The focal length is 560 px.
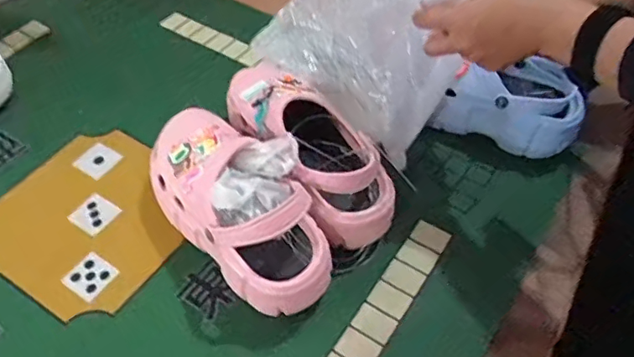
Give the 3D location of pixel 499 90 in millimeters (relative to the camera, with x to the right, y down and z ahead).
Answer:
(215, -103, 657)

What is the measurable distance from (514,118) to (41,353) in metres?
0.576

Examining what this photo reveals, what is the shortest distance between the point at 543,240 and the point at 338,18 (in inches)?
13.55

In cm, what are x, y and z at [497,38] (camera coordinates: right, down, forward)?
(17.4, -13.5, 53.6)

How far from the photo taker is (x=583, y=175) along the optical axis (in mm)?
696

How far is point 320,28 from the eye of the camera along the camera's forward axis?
0.677 m

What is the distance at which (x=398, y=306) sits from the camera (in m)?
0.569

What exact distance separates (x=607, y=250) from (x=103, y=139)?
0.662 metres

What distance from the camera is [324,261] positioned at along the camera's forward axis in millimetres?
531

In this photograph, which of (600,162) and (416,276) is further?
(600,162)

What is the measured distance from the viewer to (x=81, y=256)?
60.7 cm

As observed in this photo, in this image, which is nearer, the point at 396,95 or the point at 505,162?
the point at 396,95

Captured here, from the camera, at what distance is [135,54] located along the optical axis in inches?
33.54

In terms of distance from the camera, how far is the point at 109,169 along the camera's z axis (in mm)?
675

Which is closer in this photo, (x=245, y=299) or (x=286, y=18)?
(x=245, y=299)

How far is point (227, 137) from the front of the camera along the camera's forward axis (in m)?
0.586

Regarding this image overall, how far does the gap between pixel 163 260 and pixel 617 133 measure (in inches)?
21.15

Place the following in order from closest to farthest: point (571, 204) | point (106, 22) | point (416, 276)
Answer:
1. point (416, 276)
2. point (571, 204)
3. point (106, 22)

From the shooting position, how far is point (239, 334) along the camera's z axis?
54.7 centimetres

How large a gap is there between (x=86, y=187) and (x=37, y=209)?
58 mm

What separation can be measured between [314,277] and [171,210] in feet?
0.578

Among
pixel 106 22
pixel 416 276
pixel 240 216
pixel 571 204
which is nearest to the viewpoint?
pixel 240 216

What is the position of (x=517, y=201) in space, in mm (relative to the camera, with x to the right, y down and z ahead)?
(232, 27, 645)
